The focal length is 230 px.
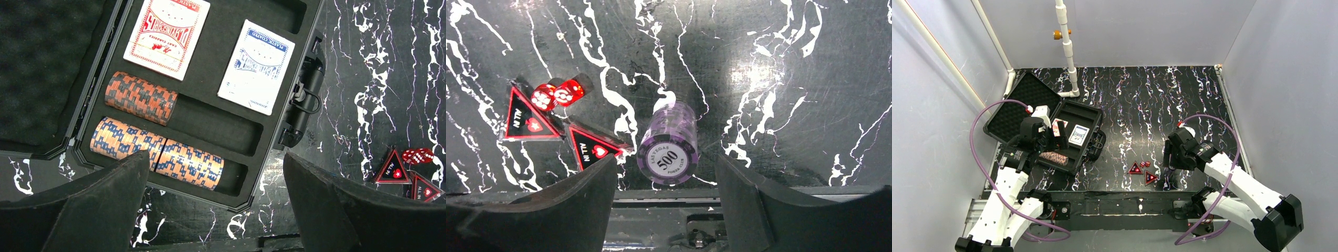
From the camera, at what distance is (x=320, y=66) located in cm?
30.8

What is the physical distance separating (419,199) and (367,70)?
22.8 centimetres

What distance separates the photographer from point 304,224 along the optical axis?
0.368ft

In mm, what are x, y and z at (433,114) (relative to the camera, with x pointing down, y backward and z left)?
(-23, -372, -356)

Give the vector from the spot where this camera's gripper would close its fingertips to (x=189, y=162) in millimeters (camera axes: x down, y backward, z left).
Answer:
(19, -91, 29)

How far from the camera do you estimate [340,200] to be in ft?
0.257

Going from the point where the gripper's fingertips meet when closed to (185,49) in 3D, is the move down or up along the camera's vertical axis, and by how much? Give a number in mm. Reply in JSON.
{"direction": "up", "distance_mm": 103}

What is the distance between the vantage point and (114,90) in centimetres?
22.5

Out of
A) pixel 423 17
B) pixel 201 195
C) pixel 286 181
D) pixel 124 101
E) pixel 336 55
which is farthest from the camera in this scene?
pixel 423 17

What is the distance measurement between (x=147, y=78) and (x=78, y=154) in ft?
0.351

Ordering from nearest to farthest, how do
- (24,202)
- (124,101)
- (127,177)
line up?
(24,202), (127,177), (124,101)

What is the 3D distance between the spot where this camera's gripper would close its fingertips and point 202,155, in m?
0.102

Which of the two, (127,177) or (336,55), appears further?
(336,55)

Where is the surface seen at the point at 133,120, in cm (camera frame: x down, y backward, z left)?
(-0.8, -24.5, 9.2)

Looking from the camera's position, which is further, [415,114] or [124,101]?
[415,114]

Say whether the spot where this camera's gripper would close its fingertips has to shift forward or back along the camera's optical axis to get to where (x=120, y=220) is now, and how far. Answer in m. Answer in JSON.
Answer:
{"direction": "back", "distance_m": 0.043}

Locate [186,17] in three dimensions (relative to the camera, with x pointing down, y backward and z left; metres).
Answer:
(-0.118, -0.242, 0.035)

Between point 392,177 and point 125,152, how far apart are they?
0.395 metres

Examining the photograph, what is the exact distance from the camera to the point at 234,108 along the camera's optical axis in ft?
0.851

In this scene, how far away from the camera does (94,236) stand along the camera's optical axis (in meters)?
0.083

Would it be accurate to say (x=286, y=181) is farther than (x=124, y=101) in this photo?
No

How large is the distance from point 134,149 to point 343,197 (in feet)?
0.656

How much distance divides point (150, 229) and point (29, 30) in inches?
10.21

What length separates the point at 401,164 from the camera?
35.7cm

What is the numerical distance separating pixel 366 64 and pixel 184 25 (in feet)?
0.934

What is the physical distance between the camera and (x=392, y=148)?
0.360 m

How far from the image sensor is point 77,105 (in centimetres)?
23.0
